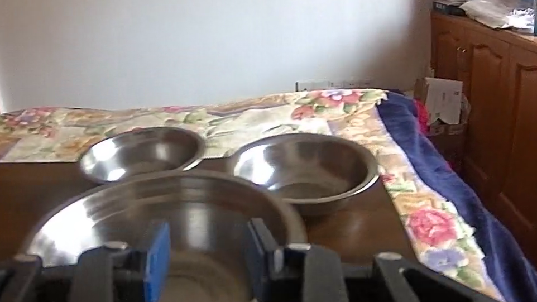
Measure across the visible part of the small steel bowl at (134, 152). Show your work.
Actual size ≈ 12.9 cm
Opposite edges: (78, 163), (204, 142)
Size in pixels = √((204 - 78)² + (163 - 142)²) = 128 px
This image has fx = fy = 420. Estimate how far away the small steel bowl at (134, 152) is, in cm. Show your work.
Depth = focal length × actual size / size in pixels = 420 × 12.9 / 128 = 42.3 cm
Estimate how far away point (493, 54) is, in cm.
135.3
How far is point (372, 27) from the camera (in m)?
1.998
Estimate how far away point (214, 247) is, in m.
0.295
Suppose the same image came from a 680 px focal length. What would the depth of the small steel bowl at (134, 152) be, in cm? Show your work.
Depth = focal length × actual size / size in pixels = 680 × 12.9 / 128 = 68.5 cm
